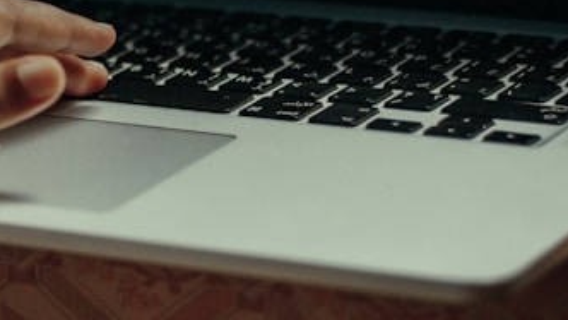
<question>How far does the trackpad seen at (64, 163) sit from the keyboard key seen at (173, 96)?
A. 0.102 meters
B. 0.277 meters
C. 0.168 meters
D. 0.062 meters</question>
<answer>A</answer>
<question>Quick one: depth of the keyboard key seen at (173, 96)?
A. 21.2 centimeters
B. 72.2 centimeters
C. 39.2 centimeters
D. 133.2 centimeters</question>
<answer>D</answer>
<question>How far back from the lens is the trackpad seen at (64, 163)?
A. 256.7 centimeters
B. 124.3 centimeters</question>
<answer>B</answer>
